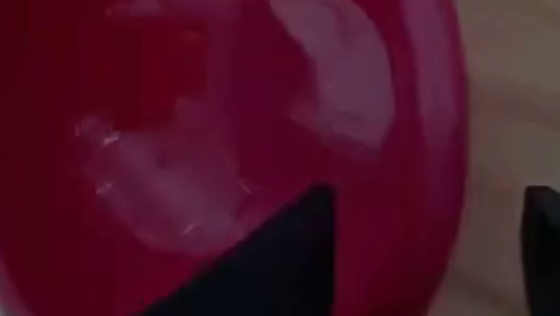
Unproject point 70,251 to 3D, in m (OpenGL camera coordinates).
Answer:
(-0.046, -0.020, -0.153)

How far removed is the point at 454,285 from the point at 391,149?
3.2 centimetres

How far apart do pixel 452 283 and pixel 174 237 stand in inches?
2.46

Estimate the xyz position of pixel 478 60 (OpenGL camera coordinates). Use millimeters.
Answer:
(41, 20, -128)

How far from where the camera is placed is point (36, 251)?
0.494ft

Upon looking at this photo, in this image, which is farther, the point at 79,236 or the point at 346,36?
the point at 79,236

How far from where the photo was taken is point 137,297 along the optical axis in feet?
0.486

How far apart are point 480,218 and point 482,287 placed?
0.54 inches

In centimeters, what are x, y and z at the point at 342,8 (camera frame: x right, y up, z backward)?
(1.3, 3.1, -13.3)

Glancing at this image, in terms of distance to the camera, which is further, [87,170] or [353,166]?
[87,170]

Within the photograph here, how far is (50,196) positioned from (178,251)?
0.108 feet

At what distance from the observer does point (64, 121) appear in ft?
0.529

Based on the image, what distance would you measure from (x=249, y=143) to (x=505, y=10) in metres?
0.062

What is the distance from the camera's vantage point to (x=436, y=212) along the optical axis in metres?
0.087

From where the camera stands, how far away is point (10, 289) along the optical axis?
5.72 inches

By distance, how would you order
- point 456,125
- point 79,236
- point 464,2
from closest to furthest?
point 456,125 < point 464,2 < point 79,236

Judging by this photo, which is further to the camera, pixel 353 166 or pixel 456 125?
pixel 353 166

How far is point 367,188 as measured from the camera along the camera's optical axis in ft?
0.421

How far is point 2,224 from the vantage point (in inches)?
5.93

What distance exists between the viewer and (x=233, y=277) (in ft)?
0.241

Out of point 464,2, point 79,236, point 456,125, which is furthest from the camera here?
point 79,236

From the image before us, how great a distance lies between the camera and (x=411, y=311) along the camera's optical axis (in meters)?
0.092

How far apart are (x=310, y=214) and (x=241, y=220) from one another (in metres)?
0.056
